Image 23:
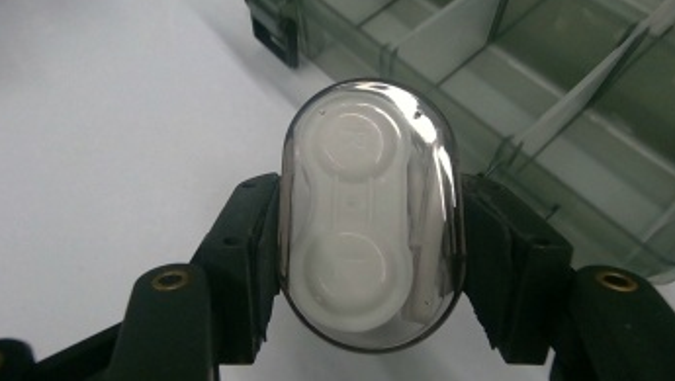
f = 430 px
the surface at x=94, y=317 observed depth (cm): 15
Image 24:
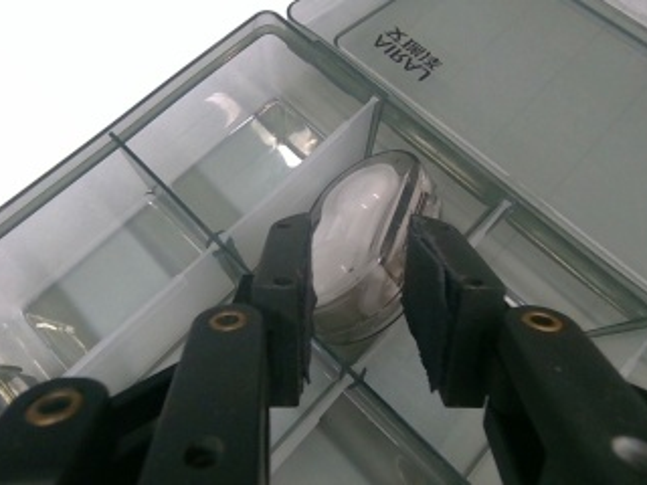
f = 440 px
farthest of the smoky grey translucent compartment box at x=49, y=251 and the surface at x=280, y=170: surface at x=280, y=170
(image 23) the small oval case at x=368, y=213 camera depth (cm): 8
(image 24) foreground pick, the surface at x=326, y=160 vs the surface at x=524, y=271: surface at x=326, y=160
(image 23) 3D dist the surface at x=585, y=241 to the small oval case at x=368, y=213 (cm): 7
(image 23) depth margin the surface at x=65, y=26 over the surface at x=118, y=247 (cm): 5
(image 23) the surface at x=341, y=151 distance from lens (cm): 8
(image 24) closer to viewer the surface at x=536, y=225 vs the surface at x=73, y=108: surface at x=536, y=225
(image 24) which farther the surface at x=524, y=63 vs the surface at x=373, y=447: surface at x=524, y=63
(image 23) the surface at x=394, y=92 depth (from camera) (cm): 9
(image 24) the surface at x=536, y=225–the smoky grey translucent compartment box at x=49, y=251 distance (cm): 16
